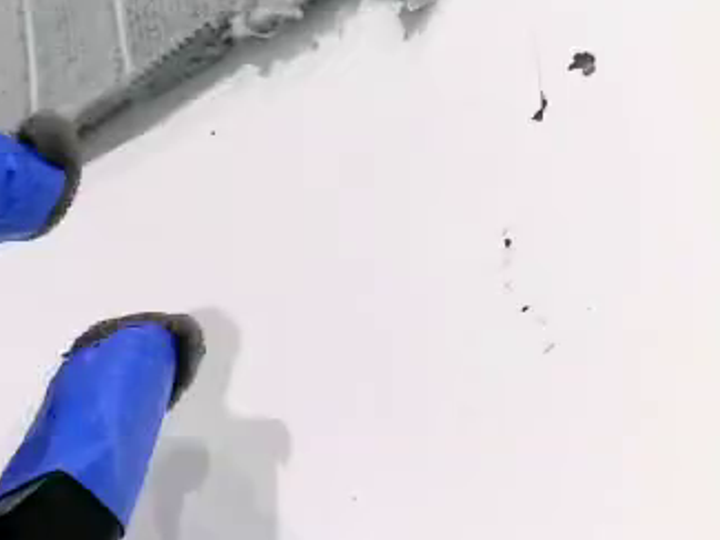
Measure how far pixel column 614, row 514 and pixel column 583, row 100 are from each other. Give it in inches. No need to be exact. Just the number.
2

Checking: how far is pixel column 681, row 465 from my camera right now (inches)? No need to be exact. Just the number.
5

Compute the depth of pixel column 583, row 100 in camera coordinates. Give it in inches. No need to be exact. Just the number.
5

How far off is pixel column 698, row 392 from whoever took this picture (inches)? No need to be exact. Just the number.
5

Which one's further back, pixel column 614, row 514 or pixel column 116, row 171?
pixel column 116, row 171

